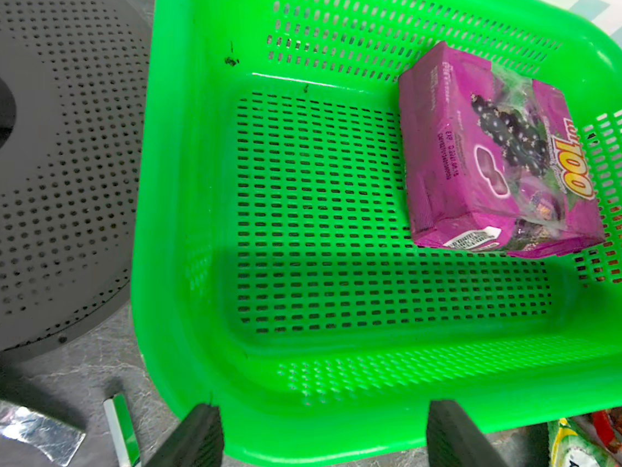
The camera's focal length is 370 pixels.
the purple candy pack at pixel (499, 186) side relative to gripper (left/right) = Right
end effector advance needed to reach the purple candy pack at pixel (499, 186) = 0.181 m
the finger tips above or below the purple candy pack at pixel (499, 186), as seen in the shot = Below
